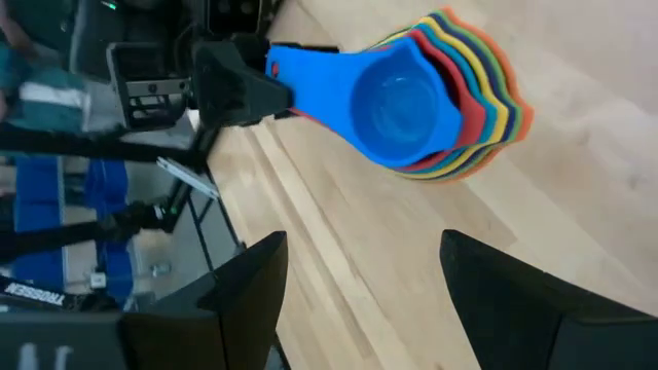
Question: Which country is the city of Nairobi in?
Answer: Nairobi is in Kenya.

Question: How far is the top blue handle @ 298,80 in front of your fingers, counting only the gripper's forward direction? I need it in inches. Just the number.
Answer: 4.6

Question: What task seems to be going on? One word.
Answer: Handover

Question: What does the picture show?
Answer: A robot gripper holds a stack of colorful nested measuring cups, the top one blue, above a light wooden surface, with the dark fingers of the camera's own gripper in the foreground.

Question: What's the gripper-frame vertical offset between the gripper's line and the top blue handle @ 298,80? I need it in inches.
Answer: up 1.8

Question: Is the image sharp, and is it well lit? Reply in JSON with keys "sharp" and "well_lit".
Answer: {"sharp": false, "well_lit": true}

